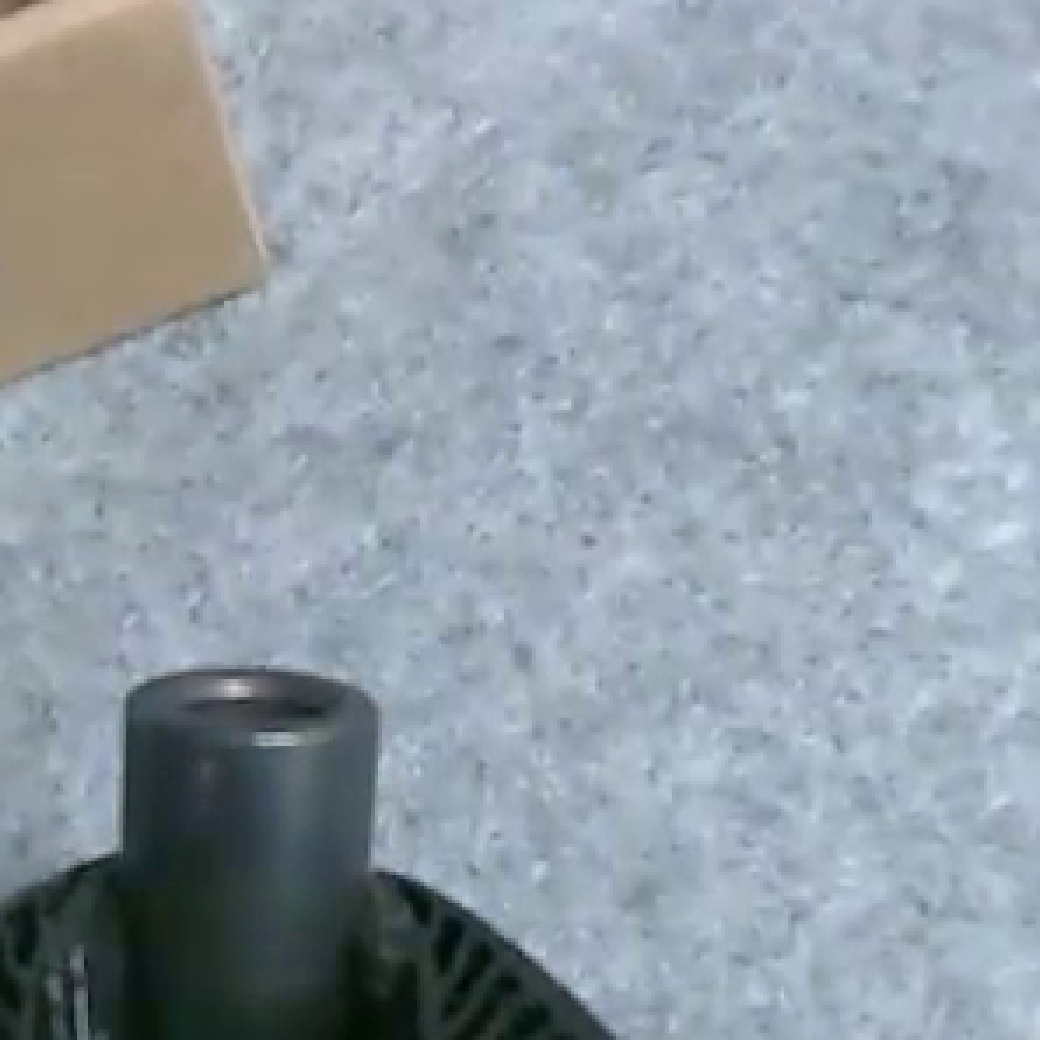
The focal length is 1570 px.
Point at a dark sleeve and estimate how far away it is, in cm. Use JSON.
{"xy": [243, 803], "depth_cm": 11.8}
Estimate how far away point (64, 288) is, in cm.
20.0
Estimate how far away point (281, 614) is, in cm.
18.6
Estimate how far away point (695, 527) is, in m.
0.181
